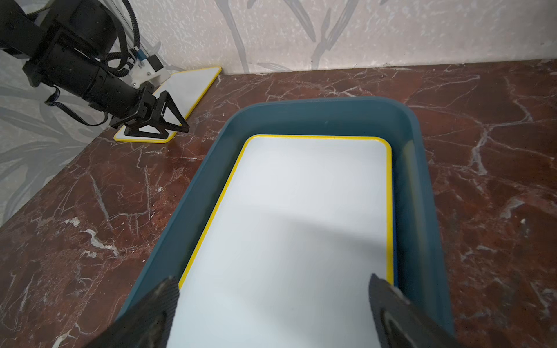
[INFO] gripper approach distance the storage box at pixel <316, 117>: 23 cm
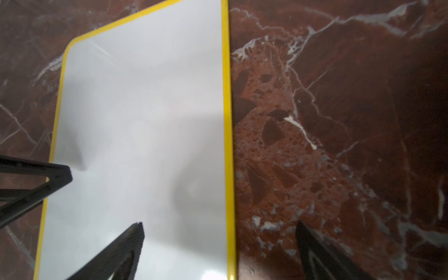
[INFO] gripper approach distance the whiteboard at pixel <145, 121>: 8 cm
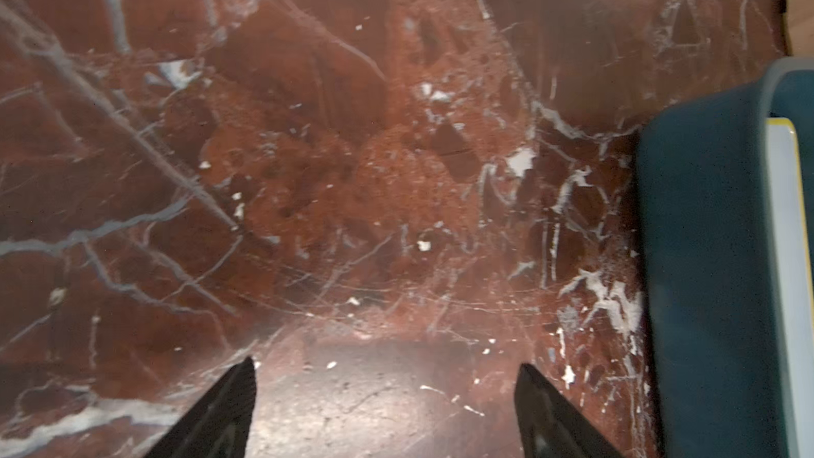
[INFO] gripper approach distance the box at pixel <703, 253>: 10 cm
